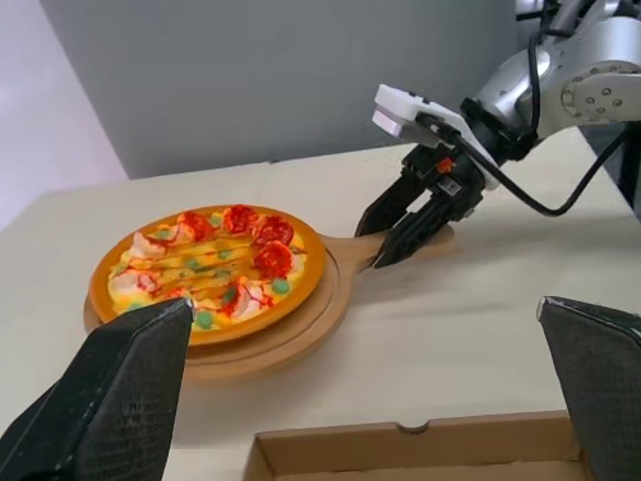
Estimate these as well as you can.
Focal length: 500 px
Input: whats closer to the camera point column 631, row 453 or point column 466, row 320
Output: Point column 631, row 453
Input: Report the depth value at point column 625, row 221. [centimetres] Round it.
Output: About 44 centimeters
Input: How far off is point column 337, row 462 from whoever took this picture? [centimetres] Round it.
Output: About 29 centimeters
Input: Length of the straight line joining point column 626, row 348 and point column 406, row 310? [centimetres] Round it.
Output: About 33 centimeters
Input: Out of point column 406, row 310 and point column 95, row 190, which is closer in?
Output: Point column 406, row 310
